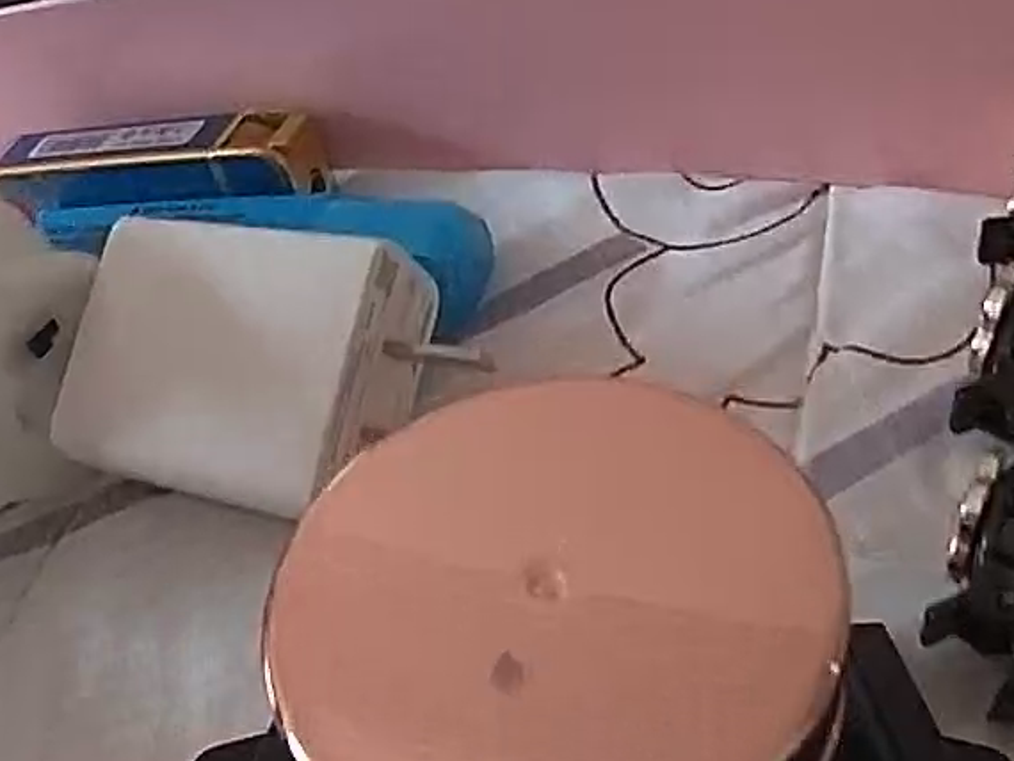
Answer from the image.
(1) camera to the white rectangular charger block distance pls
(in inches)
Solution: 5.9
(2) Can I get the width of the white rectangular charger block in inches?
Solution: 1.5
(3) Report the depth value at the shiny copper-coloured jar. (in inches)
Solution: 3.5
